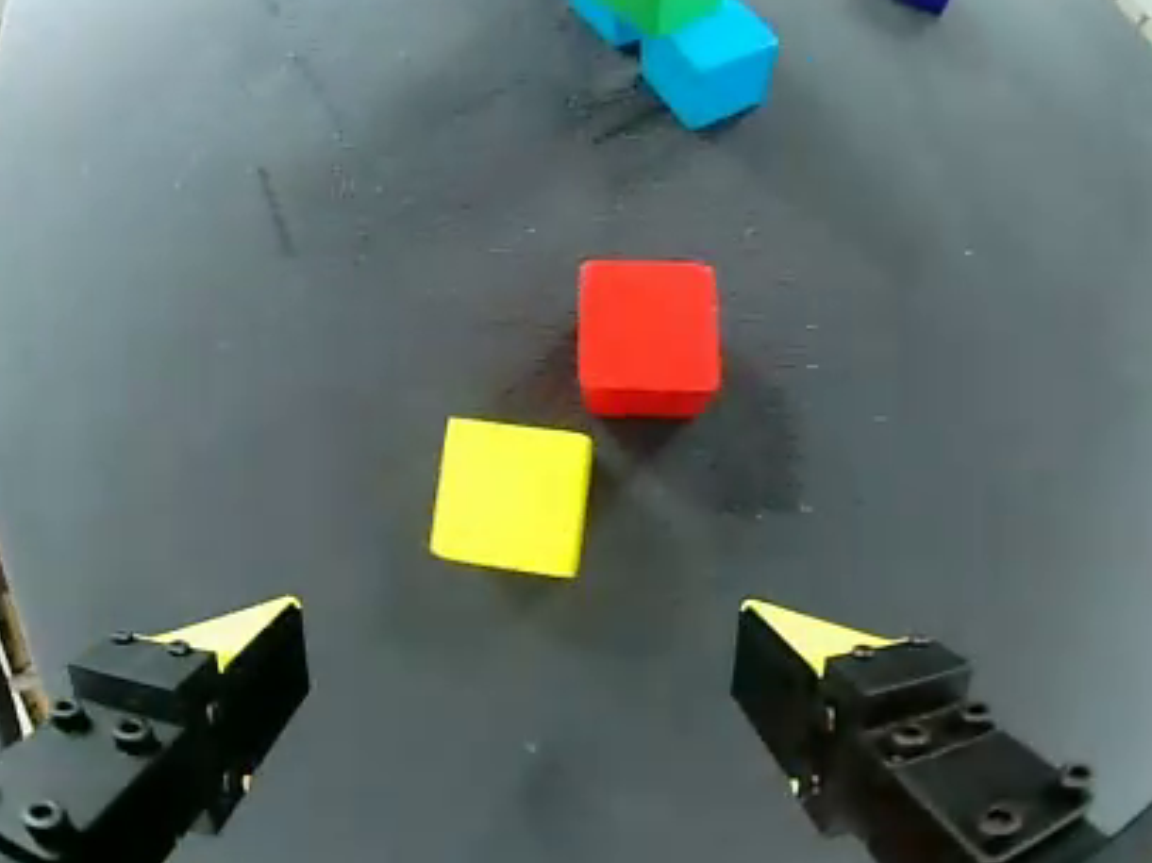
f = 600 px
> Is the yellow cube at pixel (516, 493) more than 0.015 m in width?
yes
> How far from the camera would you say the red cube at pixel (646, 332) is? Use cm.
13.2 cm
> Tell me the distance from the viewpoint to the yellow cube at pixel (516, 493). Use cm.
12.9 cm
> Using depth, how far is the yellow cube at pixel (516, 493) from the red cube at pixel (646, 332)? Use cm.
4.6 cm
